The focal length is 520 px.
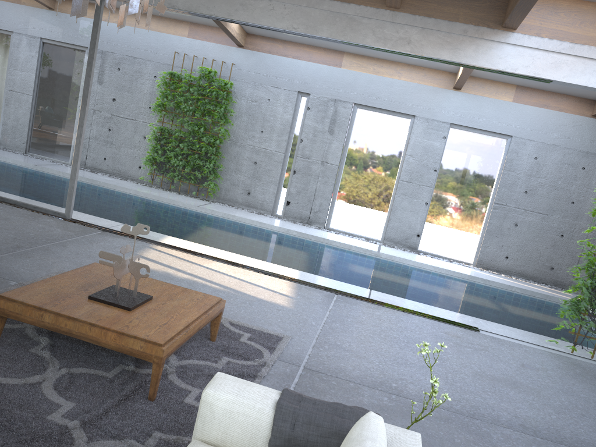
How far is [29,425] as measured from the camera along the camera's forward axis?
2.48 m

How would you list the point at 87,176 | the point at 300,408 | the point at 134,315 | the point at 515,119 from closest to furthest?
the point at 300,408 < the point at 134,315 < the point at 515,119 < the point at 87,176

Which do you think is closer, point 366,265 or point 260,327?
point 260,327

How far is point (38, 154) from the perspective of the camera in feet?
21.4

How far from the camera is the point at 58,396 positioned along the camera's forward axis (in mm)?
2767

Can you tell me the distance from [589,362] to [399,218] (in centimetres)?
476

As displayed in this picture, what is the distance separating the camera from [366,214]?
10028 mm

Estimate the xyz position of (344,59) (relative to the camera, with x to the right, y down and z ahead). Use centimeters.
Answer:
(89, -312, 978)

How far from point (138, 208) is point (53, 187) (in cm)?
205

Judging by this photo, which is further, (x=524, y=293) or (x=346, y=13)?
(x=524, y=293)

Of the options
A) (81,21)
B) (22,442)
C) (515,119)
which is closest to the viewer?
(22,442)

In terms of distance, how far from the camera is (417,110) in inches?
376

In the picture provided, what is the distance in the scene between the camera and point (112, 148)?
35.5 ft

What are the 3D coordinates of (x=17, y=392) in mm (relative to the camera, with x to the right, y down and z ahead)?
(-1477, 891, 2720)

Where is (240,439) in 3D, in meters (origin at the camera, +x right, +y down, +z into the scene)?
(-0.24, 0.91, 2.16)

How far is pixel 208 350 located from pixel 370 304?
2550mm

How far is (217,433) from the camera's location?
2187 mm

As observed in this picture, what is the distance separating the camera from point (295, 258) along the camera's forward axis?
746 cm

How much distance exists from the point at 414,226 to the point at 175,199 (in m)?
4.54

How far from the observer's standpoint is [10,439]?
2343 millimetres

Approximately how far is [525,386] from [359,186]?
6.03 m

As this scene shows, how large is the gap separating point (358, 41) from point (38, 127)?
410 centimetres

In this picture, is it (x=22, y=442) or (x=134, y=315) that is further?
(x=134, y=315)
